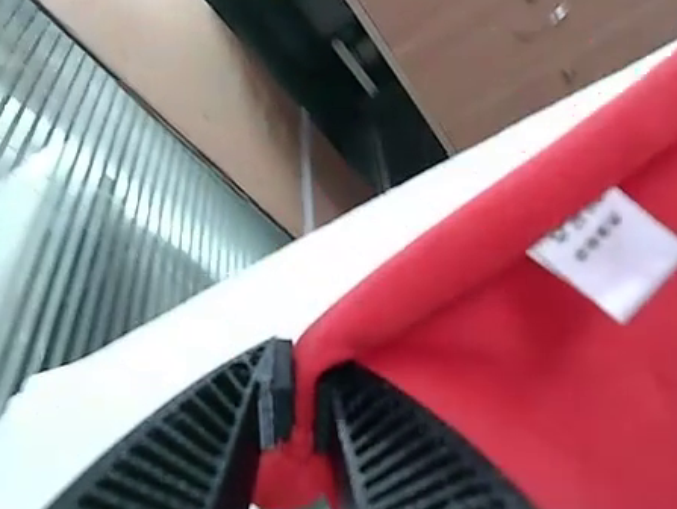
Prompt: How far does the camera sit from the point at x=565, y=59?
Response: 139.0 cm

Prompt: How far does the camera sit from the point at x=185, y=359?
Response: 50.7 cm

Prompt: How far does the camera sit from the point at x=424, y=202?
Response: 45.7 cm

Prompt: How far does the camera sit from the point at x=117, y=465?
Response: 9.1 cm

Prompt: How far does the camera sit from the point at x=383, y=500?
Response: 8.8 cm

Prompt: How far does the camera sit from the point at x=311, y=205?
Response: 148.4 cm

